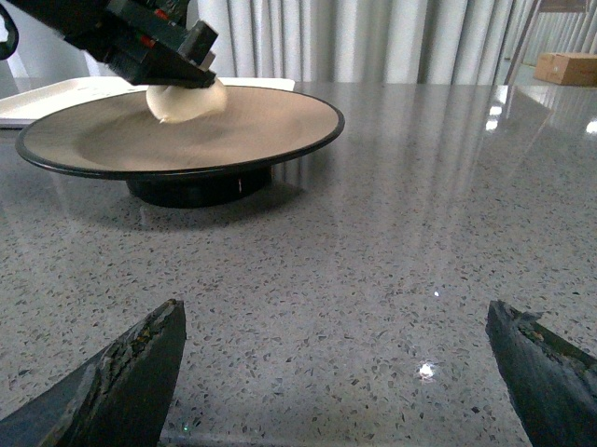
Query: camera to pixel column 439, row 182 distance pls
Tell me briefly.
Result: The distance between the lens and pixel column 439, row 182 is 30.0 centimeters.
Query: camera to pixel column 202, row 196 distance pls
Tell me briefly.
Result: The distance between the lens and pixel column 202, row 196 is 25.6 centimeters.
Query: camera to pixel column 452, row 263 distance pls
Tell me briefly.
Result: The distance between the lens and pixel column 452, row 263 is 20.5 centimeters.
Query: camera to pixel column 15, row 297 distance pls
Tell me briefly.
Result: The distance between the lens and pixel column 15, row 297 is 17.7 centimeters.
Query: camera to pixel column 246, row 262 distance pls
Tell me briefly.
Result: The distance between the lens and pixel column 246, row 262 is 20.4 centimeters.
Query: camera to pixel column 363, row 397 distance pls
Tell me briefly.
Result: The distance between the lens and pixel column 363, row 397 is 13.3 centimeters.
